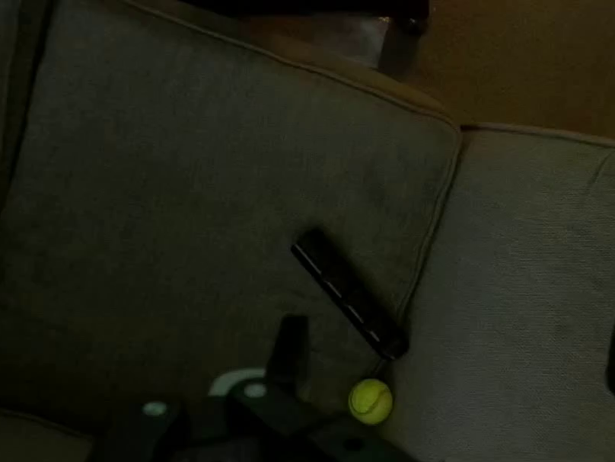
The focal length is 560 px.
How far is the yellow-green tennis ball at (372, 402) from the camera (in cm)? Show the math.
Physical size ≈ 6.2 cm
Opposite edges: (351, 391), (390, 411)
Apparent size = √((390 - 351)² + (411 - 391)²) = 44 px
Distance = focal length × physical size / apparent size = 560 × 6.2 / 44 = 78.9 cm
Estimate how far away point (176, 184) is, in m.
0.725
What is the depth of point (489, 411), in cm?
64.6
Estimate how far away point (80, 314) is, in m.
0.736
